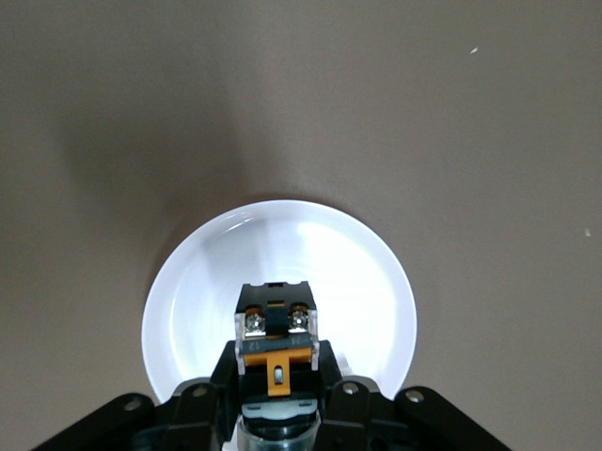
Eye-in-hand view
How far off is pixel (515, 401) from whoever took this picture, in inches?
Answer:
About 11.6 in
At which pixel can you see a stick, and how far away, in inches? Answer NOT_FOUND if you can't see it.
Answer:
NOT_FOUND
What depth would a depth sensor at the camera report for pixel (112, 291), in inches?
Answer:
About 9.5 in
